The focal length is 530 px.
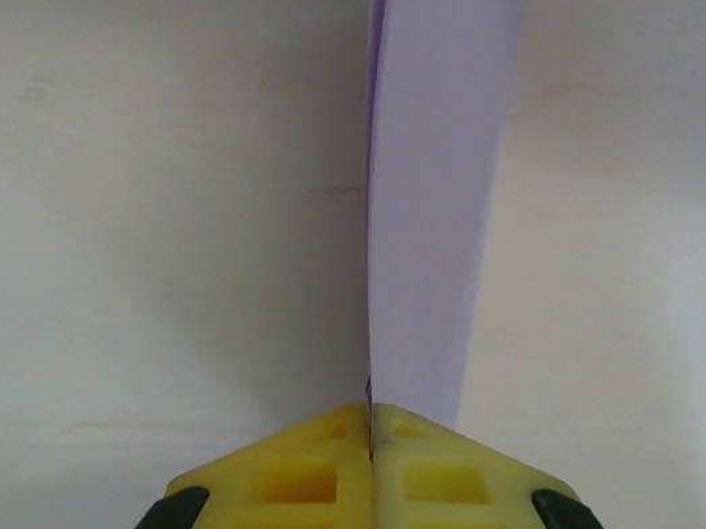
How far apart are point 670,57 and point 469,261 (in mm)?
102

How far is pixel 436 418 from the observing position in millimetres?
170

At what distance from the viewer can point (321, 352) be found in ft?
0.514

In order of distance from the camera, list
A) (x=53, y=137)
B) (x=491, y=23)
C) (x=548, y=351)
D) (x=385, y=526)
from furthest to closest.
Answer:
(x=548, y=351), (x=491, y=23), (x=53, y=137), (x=385, y=526)

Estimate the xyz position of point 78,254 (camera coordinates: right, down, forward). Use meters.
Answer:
(-0.070, -0.003, 0.136)

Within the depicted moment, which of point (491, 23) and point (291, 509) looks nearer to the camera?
point (291, 509)

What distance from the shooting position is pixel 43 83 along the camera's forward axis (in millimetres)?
128

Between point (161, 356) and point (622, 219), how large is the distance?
0.154m

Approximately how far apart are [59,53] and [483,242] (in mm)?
128

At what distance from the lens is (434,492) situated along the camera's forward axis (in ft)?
0.245

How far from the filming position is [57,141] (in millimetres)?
131

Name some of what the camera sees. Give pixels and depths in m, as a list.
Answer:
- paper (442, 163): 0.160 m

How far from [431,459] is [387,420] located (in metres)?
0.013

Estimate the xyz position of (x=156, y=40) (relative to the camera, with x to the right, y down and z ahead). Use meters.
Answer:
(-0.051, -0.057, 0.134)

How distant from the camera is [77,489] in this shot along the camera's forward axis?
0.471 ft

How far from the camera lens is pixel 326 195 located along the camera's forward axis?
0.151 metres

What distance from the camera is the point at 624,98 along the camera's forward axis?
173 mm
